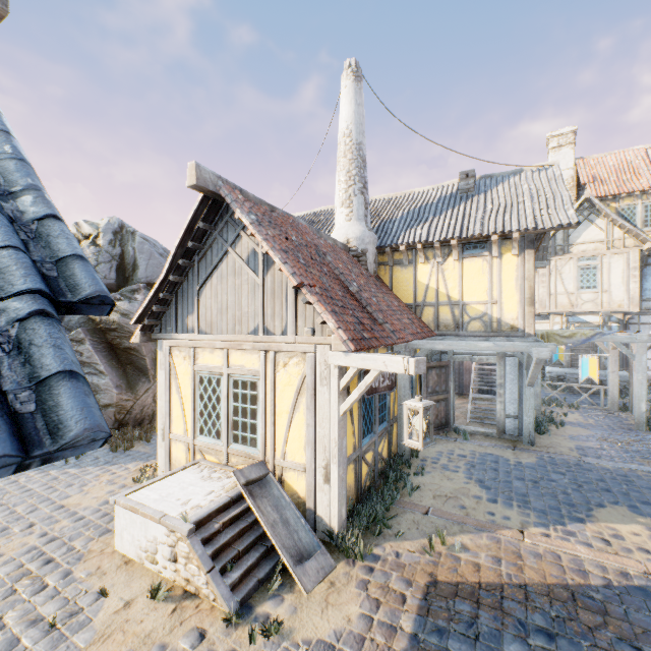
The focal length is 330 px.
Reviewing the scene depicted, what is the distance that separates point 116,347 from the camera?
10.2 metres

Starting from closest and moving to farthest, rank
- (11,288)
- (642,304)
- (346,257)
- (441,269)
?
1. (11,288)
2. (346,257)
3. (441,269)
4. (642,304)

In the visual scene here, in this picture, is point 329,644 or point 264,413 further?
point 264,413

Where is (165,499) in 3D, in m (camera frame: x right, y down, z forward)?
(-2.34, 2.55, 4.75)

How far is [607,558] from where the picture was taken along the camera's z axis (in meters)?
4.58

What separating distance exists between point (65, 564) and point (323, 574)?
141 inches

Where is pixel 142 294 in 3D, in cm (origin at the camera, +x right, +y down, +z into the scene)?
(-603, -102, 1074)

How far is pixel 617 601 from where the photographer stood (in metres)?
3.88

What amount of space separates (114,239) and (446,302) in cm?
1139

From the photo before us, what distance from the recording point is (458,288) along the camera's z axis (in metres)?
10.0

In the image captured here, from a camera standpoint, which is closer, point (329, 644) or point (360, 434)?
point (329, 644)

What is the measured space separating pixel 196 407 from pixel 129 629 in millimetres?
3293

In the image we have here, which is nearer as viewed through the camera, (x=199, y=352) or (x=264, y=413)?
(x=264, y=413)

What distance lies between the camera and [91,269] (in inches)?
49.4

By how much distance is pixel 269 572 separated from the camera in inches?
167

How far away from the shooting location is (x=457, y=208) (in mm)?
10922

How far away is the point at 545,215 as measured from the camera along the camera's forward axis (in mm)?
8922

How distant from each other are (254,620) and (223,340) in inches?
156

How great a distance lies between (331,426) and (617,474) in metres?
6.99

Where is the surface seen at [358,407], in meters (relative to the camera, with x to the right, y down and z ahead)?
(0.60, 1.47, 5.86)

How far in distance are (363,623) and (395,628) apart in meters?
0.34

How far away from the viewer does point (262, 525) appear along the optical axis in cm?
450

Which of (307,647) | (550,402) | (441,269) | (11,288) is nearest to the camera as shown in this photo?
(11,288)
